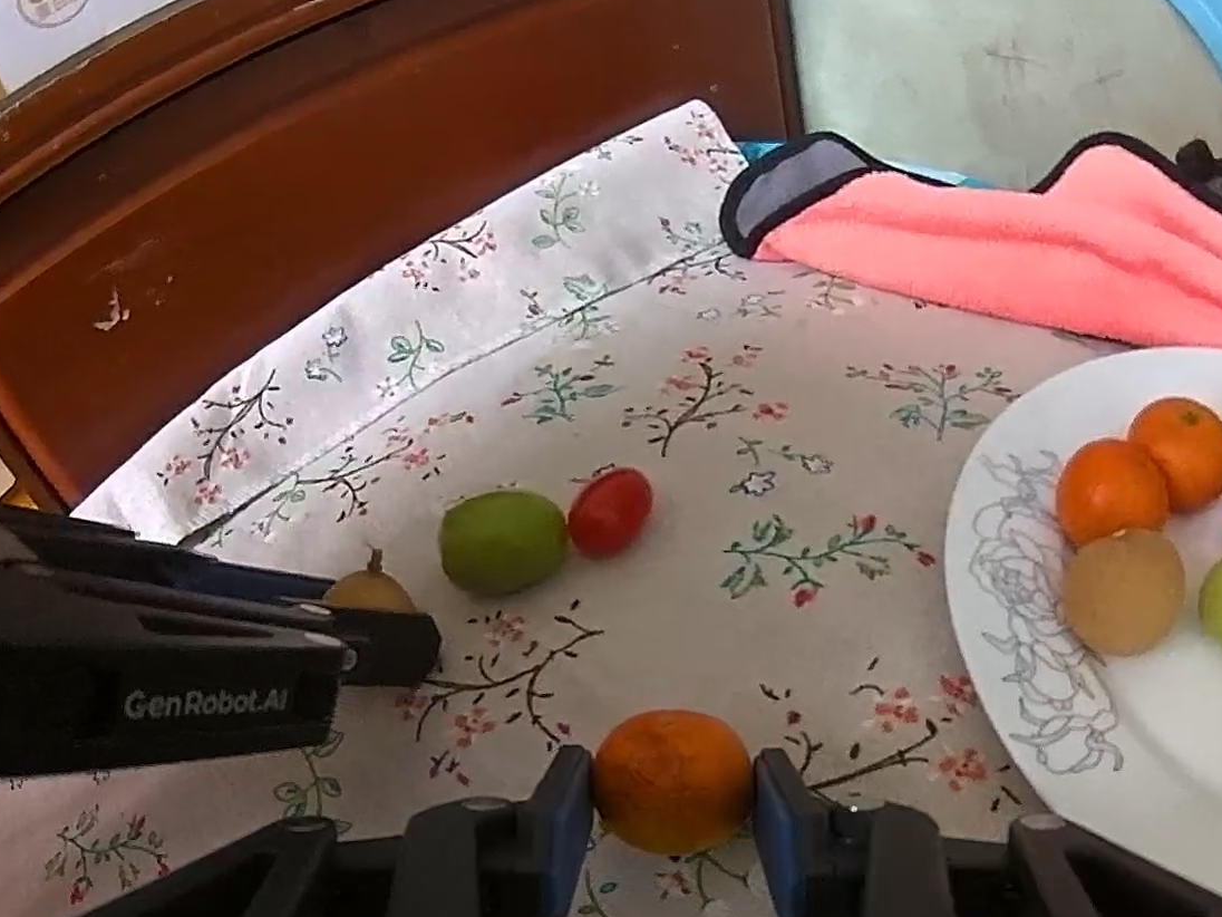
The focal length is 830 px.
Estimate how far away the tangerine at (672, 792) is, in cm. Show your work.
Physical size ≈ 2.5 cm
Endpoints: (672, 710), (672, 857)
Size in pixels = 857 − 710 = 147 px
Distance from the camera = focal length × physical size / size in pixels = 830 × 2.5 / 147 = 14.1 cm
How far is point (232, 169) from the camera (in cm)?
26.9
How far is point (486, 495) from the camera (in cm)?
22.4
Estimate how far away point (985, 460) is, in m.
0.213
